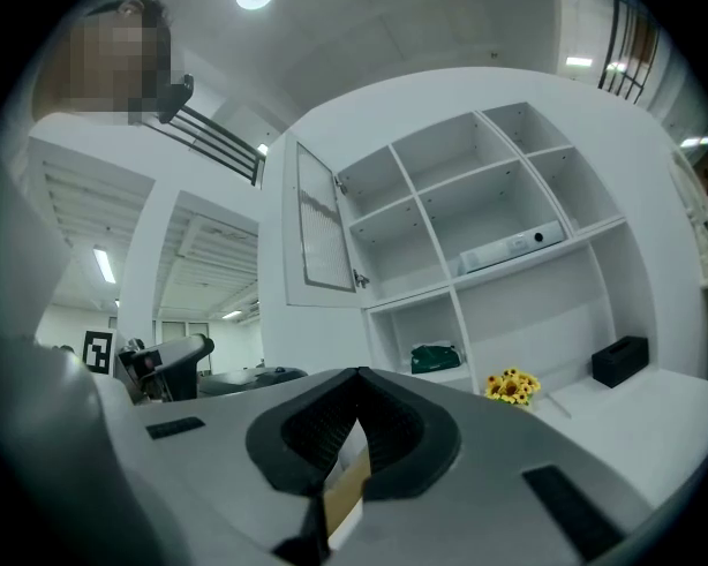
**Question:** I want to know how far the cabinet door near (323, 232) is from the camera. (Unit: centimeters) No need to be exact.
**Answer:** Close to 50 cm.

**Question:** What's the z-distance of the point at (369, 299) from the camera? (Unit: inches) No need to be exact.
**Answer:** Close to 24 in.

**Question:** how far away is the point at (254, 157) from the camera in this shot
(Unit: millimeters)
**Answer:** About 1823 mm.

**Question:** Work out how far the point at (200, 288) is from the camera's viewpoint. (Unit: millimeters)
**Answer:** Depth: 2971 mm.

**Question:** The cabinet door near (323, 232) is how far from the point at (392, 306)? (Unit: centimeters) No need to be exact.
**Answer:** That's roughly 31 cm.

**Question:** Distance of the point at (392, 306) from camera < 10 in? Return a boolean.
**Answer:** False

